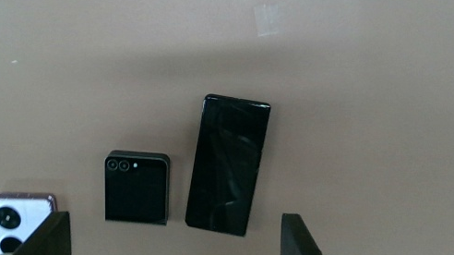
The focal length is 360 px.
Measured at the fingertips, my distance to the lilac phone seen at 21,223 is 34.2 centimeters.
The slab seen at 228,163 is located 23.1 centimeters from the end effector's fingertips.
Measured at the fingertips, my distance to the folded phone seen at 137,188 is 25.1 centimeters.
